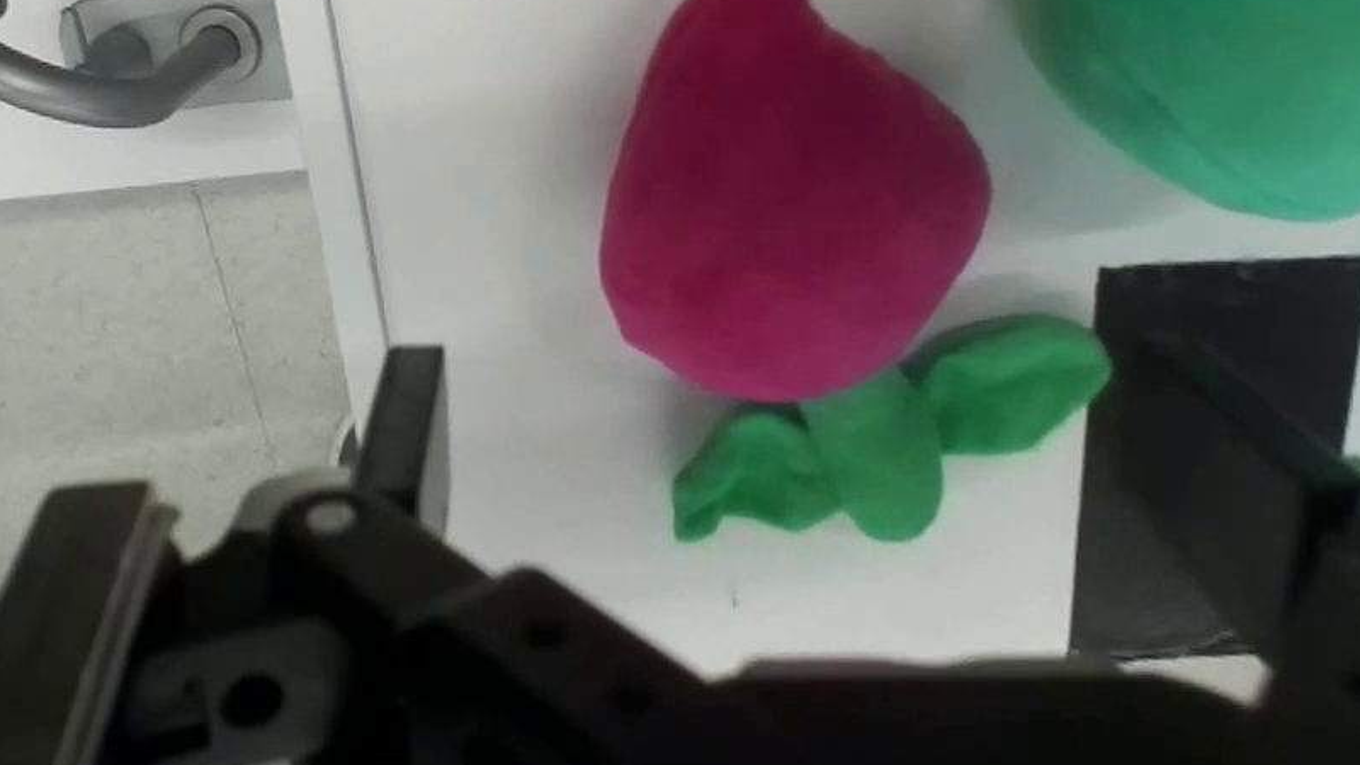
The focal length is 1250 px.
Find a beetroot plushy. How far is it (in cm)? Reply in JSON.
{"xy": [796, 211], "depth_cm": 18.5}
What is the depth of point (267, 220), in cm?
109.7
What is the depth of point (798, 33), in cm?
18.5
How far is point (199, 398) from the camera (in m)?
1.165
